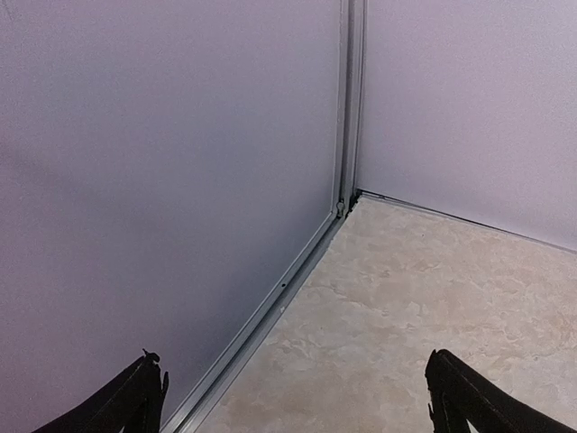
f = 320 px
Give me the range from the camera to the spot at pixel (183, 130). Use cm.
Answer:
19.3 centimetres
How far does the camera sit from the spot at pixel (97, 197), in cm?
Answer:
14.6 centimetres
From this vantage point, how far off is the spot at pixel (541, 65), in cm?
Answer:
29.6 centimetres
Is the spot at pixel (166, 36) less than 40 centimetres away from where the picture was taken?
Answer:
Yes
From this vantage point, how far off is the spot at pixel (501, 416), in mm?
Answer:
51 millimetres
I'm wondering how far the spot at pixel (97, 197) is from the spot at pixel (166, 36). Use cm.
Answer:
9.9 centimetres
